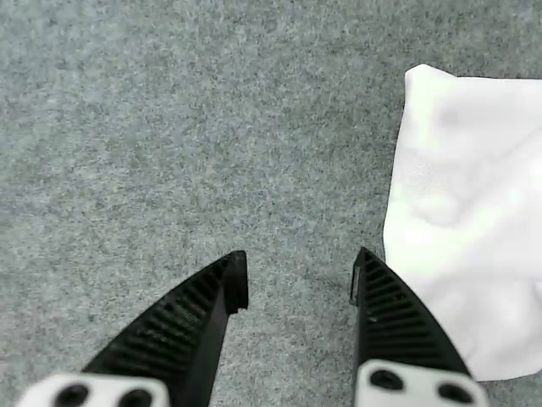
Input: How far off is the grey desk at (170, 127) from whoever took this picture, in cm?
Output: Roughly 19.7 centimeters.
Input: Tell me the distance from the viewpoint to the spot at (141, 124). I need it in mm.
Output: That's 197 millimeters.
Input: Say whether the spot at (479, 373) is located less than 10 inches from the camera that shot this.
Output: yes
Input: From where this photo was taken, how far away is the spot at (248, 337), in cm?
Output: Around 20.9 centimeters.
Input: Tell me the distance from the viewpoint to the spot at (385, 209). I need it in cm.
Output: Its depth is about 20.0 centimeters.
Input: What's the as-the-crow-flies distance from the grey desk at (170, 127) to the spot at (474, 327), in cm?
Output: Estimated: 18.9 centimeters.
